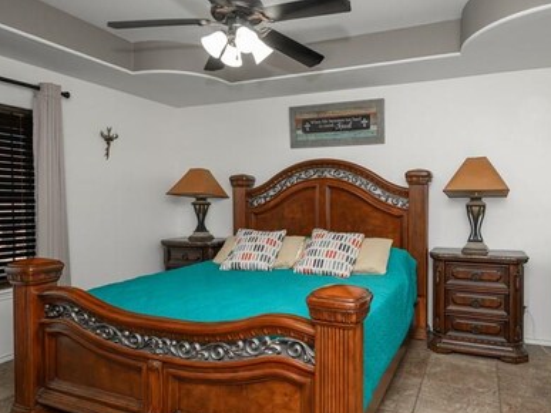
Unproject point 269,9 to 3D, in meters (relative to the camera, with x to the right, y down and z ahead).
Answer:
(-0.01, -0.96, 1.88)

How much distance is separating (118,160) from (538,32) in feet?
12.5

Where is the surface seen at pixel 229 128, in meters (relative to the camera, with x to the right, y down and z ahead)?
(-0.48, -0.87, 4.40)

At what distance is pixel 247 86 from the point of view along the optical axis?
3.85 meters

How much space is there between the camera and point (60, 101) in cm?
348

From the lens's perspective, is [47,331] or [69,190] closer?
[47,331]

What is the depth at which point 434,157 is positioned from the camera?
11.1 feet

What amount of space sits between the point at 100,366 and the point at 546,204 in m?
3.43

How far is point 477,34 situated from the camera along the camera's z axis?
2.43 metres

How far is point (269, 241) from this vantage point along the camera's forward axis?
3.40 meters

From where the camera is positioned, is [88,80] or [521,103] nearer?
[521,103]

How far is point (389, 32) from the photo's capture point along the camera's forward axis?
10.1ft

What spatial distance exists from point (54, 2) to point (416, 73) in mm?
2827

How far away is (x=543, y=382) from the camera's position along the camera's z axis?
2401mm

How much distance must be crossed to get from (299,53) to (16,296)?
212cm

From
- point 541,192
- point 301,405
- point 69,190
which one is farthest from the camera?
point 69,190

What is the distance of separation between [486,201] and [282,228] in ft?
6.40

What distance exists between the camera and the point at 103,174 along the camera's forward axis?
13.0ft

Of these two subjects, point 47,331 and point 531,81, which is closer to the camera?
point 47,331

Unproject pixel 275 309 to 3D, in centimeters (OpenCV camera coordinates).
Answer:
(1, 52, 193)

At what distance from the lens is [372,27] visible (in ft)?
10.0

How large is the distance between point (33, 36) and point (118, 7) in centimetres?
60

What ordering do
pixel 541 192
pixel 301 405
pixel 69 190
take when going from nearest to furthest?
1. pixel 301 405
2. pixel 541 192
3. pixel 69 190
